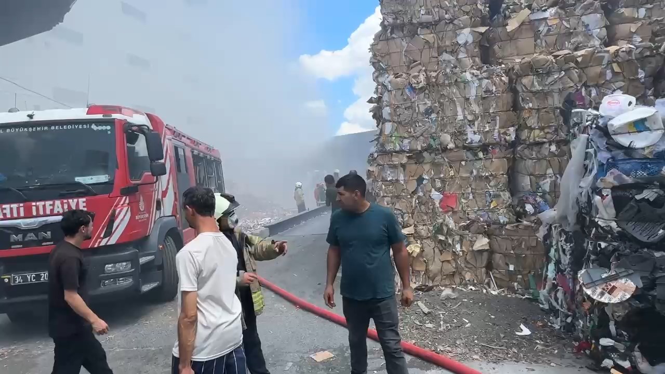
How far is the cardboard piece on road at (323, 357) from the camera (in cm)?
410.2
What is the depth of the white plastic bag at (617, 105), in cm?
393.6
